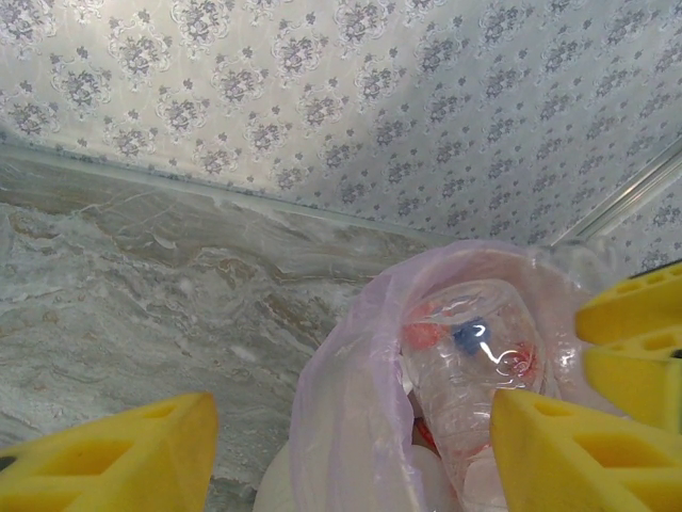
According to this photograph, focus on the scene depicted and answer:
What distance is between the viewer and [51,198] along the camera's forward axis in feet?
1.663

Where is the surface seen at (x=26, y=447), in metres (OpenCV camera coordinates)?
(-0.052, 0.031, 0.067)

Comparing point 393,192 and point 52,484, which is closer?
point 52,484

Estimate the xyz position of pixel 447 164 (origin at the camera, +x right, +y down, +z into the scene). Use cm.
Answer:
(17.2, -15.6, 71.2)

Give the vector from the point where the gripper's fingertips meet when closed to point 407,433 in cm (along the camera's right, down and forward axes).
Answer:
(2.4, 3.9, 8.2)

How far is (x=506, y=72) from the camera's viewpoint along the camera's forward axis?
0.593 meters

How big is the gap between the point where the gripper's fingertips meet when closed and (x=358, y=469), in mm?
106

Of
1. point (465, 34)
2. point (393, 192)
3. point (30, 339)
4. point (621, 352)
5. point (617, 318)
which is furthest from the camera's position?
point (393, 192)

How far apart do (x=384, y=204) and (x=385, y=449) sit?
0.618 metres

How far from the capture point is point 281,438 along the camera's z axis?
1.472 ft

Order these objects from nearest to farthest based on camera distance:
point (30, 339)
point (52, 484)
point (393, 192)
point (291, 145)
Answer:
point (52, 484) < point (30, 339) < point (291, 145) < point (393, 192)

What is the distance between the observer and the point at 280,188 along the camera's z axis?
689 mm

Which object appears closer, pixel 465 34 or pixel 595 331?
pixel 595 331

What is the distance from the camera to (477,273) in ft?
0.993

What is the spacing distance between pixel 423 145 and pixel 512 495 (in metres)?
0.637

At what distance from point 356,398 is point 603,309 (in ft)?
0.418

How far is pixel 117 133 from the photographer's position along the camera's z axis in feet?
1.844

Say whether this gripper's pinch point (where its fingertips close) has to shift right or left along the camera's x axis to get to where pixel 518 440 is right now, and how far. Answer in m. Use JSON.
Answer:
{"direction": "right", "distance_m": 0.032}

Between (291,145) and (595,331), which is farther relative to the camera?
(291,145)

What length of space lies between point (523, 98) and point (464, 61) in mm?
129

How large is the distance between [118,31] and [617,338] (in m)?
0.555

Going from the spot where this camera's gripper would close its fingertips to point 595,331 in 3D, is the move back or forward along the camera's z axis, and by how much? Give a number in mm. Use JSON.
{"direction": "forward", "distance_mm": 113}

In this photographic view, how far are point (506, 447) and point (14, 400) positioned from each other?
1.451 feet

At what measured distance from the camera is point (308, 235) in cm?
66.4

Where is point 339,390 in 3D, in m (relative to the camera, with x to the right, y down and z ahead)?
(-0.003, 0.067, 0.208)

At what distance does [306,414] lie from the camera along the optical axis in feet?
0.751

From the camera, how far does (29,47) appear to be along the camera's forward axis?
1.525 ft
